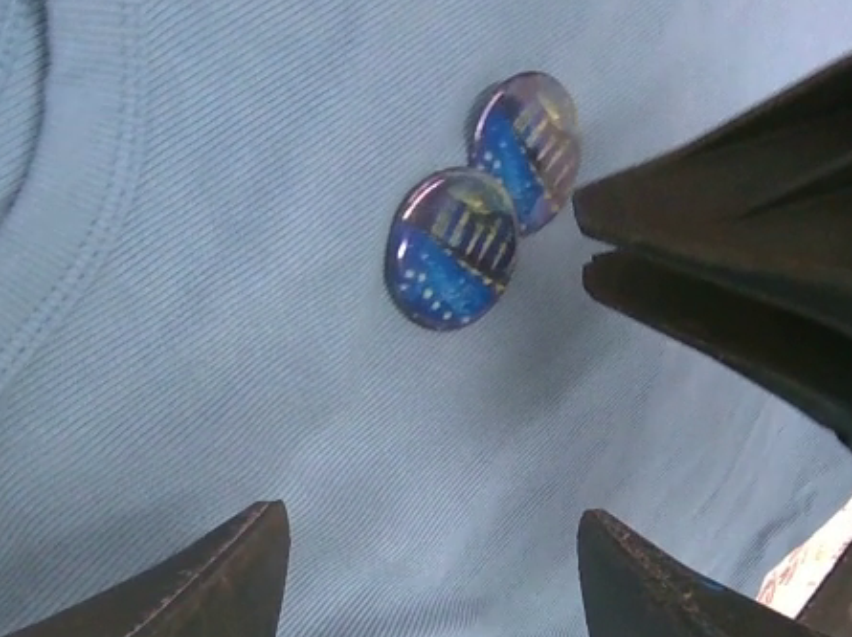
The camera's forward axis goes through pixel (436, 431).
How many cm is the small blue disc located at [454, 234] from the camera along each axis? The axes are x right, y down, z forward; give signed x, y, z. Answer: 0.5, -5.3, 20.1
